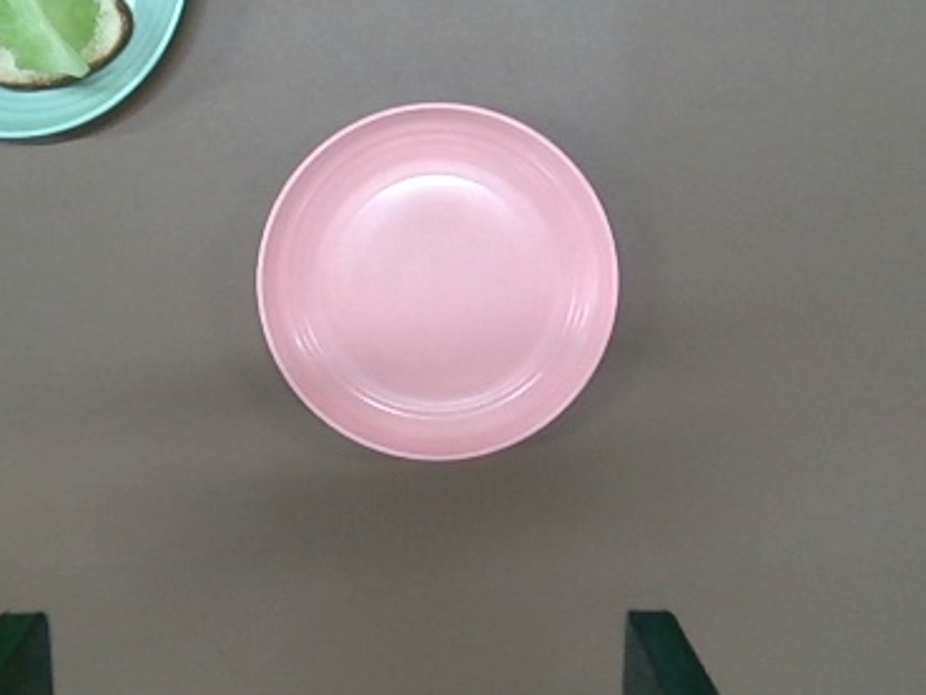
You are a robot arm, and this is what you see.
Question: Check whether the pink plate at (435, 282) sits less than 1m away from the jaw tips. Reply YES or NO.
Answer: YES

